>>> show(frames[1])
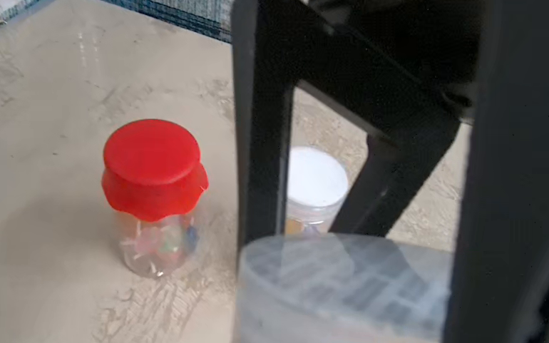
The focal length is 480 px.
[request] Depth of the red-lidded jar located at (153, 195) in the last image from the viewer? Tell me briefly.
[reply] I'd estimate 12.7 inches.
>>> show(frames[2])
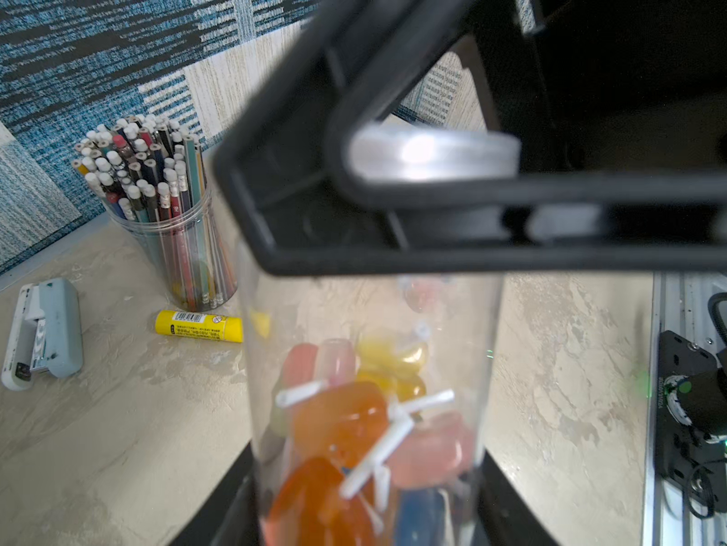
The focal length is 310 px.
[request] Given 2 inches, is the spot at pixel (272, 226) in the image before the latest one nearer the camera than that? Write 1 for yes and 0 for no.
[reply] 0
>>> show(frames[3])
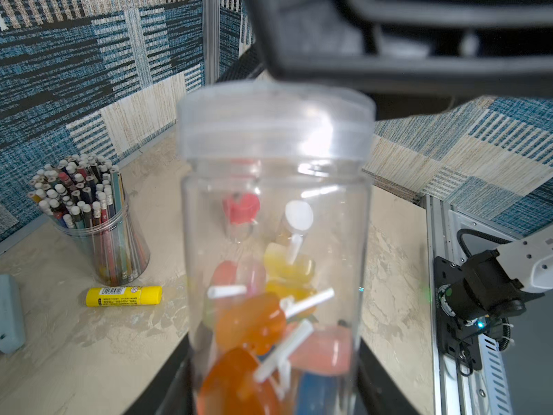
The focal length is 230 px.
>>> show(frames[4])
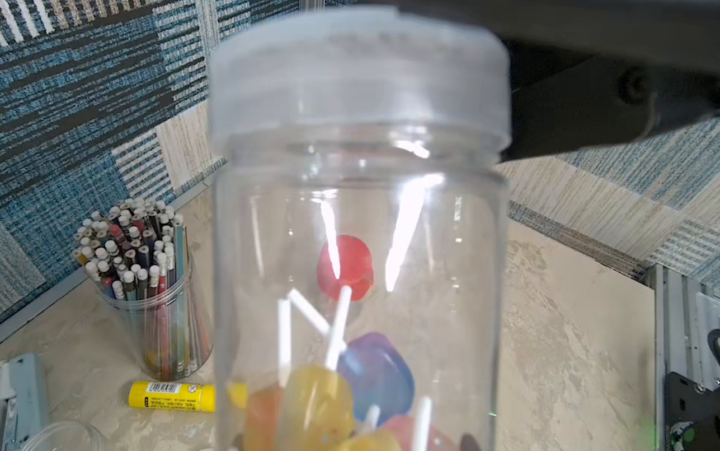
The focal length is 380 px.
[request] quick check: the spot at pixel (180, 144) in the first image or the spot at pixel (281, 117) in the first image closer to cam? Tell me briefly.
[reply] The spot at pixel (281, 117) in the first image is in front.
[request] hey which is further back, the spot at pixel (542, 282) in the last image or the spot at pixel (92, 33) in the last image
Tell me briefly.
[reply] The spot at pixel (542, 282) in the last image, it's more distant.
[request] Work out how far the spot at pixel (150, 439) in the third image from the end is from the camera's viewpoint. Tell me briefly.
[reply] 11.5 inches.
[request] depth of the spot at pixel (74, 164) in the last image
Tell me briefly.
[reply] Approximately 18.3 inches.
